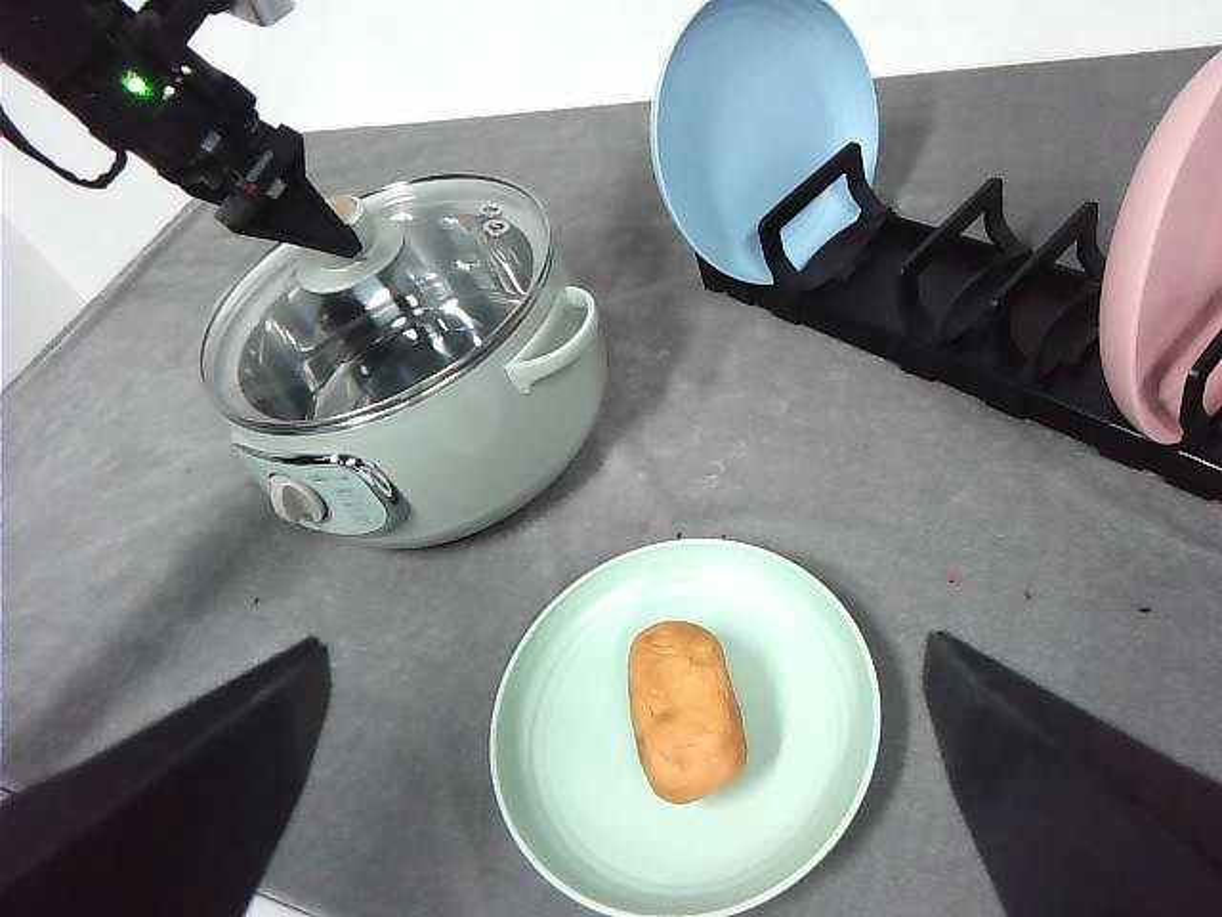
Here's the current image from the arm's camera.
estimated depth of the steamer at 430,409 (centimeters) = 48
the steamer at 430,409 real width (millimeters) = 219
